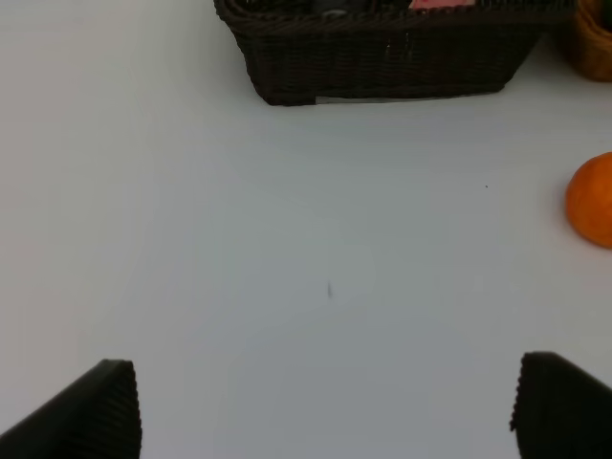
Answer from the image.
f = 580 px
Using the camera on my hand, how far up or down is the dark brown basket at pixel column 304, row 56 from where I point? (in metres)
Answer: up 0.020 m
What's the distance between the gripper's fingertips and the orange? (in metres)
Answer: 0.390 m
Looking at the image, how far left or right of the fingertips is the dark brown basket at pixel column 304, row 56? (in metres)
Answer: left 0.006 m
distance camera the dark brown basket at pixel column 304, row 56
(in metres)
Answer: 0.487 m
